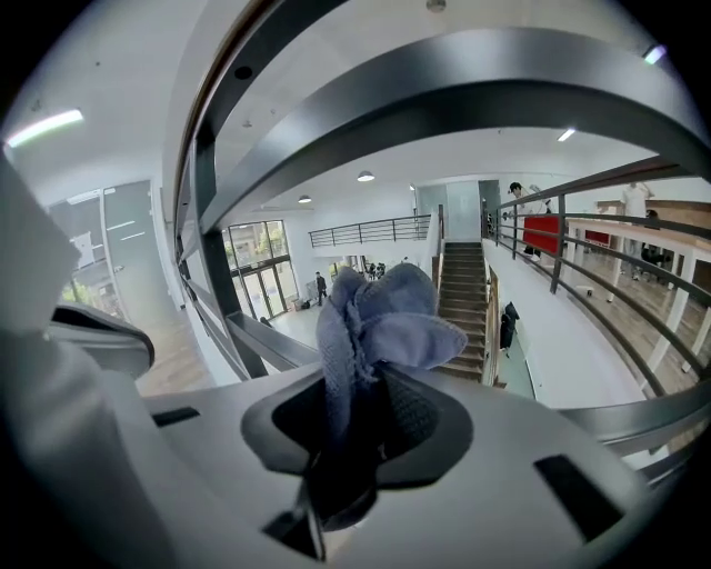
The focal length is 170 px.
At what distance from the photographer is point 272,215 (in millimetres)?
6836

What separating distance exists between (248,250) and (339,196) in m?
4.63

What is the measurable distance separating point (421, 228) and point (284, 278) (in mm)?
6517

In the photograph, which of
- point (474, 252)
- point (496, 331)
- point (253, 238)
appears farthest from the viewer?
point (253, 238)

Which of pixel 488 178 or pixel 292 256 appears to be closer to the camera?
pixel 488 178

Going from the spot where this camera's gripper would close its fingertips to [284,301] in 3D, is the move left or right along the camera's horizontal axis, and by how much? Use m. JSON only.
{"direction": "left", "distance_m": 3.579}

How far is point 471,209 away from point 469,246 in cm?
236.6

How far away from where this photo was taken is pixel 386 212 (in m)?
6.38

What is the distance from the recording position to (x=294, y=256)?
7.95m

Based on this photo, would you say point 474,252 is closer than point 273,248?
Yes

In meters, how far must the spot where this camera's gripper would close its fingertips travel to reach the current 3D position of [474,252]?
5.74

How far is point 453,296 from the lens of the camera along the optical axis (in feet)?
13.36

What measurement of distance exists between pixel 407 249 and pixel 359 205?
2.80 m

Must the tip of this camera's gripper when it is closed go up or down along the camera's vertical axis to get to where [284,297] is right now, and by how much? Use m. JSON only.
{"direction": "down", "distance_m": 0.745}

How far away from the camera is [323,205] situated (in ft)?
25.22

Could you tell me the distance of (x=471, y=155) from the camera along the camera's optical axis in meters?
3.86

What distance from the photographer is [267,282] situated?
7120 millimetres

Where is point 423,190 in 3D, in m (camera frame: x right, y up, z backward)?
(2.906, 3.969, -6.589)

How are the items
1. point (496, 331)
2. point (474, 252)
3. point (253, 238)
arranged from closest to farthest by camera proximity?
point (496, 331)
point (474, 252)
point (253, 238)

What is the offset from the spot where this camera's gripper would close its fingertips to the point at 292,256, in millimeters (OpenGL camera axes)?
(-3136, 1267, -7731)

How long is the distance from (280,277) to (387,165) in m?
6.61

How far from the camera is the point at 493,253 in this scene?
322.7 centimetres

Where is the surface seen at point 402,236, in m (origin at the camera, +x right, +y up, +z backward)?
(1.763, 1.753, -6.321)

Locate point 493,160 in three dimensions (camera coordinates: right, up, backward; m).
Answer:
(4.101, 3.630, -3.576)

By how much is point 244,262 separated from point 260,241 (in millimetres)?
1183

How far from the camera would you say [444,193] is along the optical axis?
243.50 inches

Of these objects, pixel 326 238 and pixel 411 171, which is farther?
pixel 326 238
